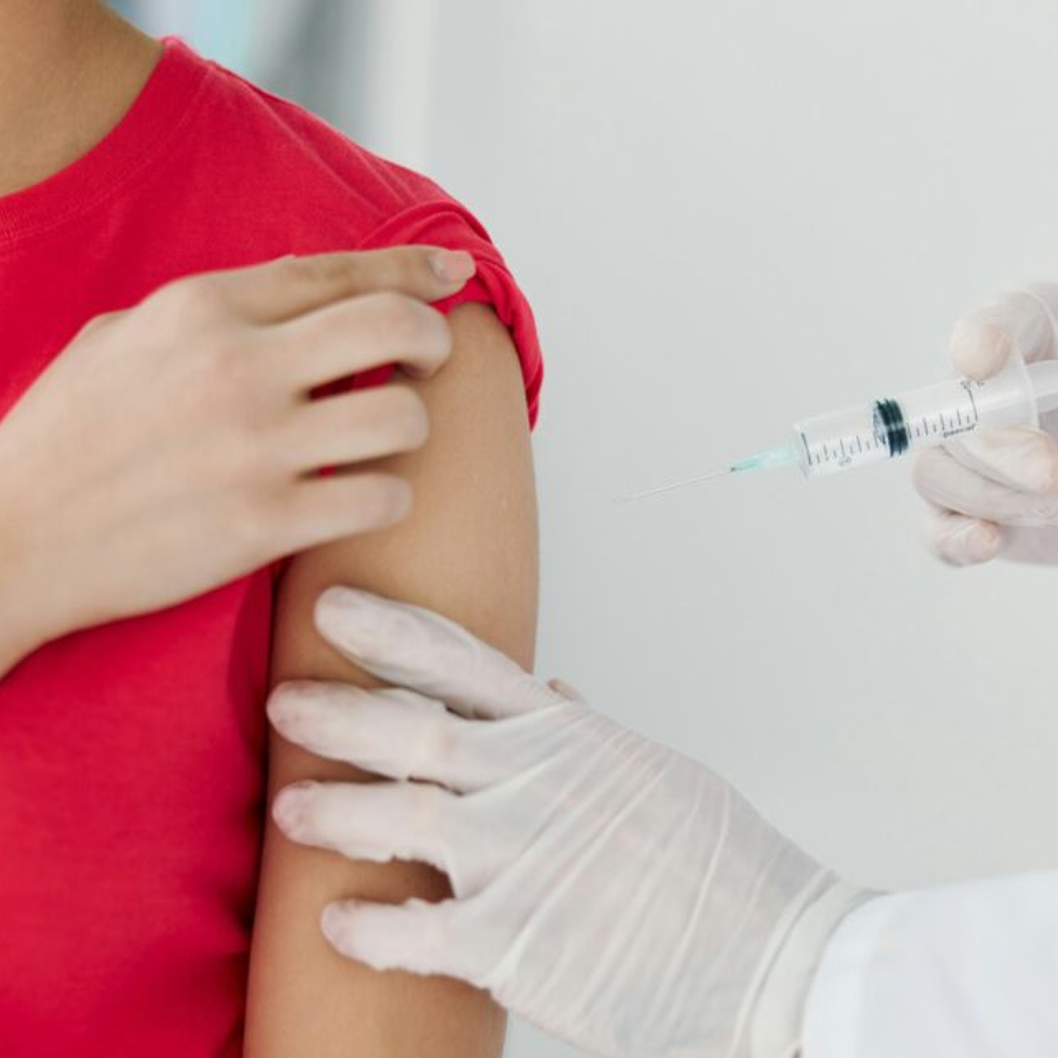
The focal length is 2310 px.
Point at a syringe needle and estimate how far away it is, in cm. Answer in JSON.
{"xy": [677, 486], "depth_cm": 70.0}
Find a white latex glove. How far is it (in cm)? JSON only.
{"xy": [558, 857], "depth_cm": 63.7}
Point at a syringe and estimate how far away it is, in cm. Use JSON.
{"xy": [943, 413], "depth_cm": 70.9}
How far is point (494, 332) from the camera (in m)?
0.650
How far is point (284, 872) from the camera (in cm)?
61.4
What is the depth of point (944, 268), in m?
1.005
